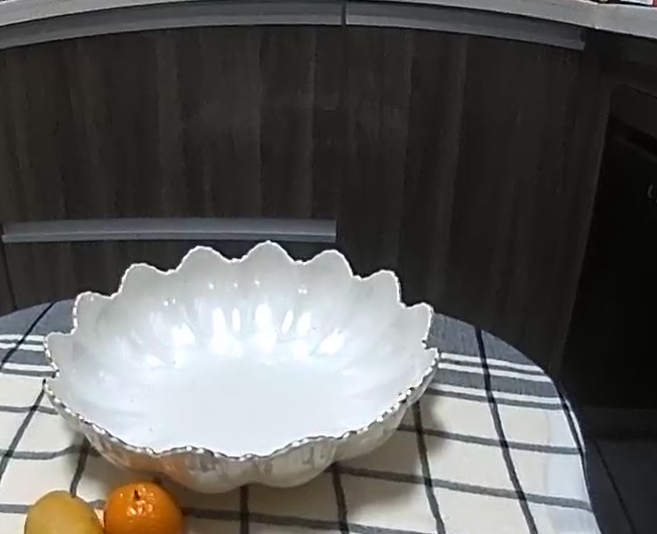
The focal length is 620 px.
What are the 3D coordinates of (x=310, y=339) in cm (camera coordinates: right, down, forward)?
(-1.5, 6.2, 53.4)

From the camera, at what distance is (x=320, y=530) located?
0.355m

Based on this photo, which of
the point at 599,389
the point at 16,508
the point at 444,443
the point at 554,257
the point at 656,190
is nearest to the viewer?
the point at 16,508

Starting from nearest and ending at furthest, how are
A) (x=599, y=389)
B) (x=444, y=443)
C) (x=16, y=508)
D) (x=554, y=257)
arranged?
(x=16, y=508) → (x=444, y=443) → (x=599, y=389) → (x=554, y=257)

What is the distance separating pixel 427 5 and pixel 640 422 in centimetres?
64.7

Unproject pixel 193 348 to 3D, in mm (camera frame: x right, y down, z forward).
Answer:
(-116, 68, 526)

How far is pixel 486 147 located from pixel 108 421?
71.1cm

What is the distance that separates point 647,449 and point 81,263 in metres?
0.930

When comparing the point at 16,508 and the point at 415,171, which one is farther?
the point at 415,171

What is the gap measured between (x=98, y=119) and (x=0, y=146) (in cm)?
19.0

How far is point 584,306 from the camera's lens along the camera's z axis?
0.947 metres

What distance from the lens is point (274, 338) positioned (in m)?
0.540

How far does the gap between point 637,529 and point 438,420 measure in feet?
1.497

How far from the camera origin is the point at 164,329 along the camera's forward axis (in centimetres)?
52.5

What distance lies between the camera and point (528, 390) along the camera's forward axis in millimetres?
493

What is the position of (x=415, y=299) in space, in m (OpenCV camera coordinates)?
(0.146, 0.054, 1.036)

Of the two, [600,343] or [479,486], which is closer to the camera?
[479,486]

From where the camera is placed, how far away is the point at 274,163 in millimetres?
951

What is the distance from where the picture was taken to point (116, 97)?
35.85 inches

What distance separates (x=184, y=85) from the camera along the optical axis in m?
0.903

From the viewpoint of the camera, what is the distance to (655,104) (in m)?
0.702

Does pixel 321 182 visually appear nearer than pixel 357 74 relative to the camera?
No

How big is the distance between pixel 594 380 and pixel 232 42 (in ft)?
2.447
